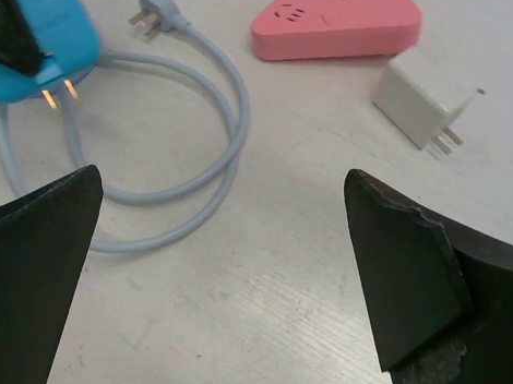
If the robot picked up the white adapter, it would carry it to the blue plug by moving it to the left in the frame.
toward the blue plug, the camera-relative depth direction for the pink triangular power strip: closer
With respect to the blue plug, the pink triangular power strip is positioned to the right in the frame.
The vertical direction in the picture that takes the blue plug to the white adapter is down.
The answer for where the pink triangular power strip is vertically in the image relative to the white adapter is up.
